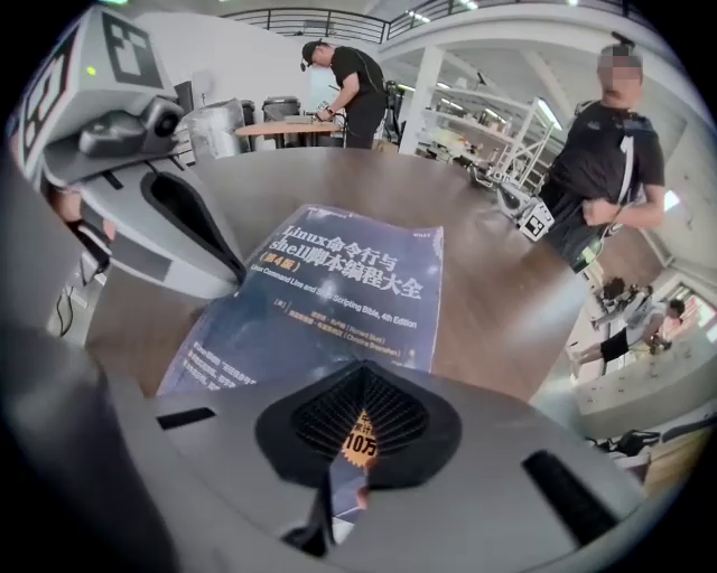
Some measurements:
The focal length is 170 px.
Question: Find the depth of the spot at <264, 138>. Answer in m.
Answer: 1.528 m.

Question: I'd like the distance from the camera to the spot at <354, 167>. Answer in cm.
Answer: It's about 40.9 cm away.

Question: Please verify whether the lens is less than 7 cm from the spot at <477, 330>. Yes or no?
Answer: no

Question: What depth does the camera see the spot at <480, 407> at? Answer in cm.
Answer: Somewhere near 11.8 cm.

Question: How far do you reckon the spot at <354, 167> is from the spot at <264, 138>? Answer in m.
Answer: roughly 2.147 m

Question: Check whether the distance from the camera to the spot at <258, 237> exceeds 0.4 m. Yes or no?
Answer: no

